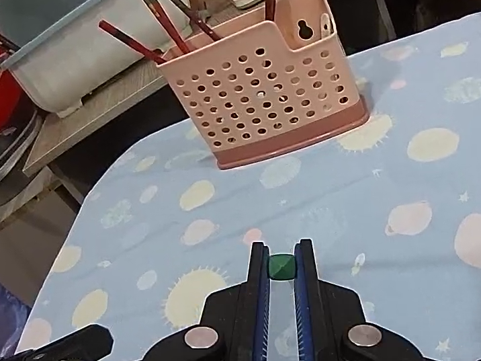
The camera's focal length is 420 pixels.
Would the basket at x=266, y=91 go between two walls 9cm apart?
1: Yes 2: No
2
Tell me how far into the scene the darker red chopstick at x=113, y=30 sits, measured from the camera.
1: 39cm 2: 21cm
1
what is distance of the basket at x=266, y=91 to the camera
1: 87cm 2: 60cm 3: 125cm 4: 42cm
4
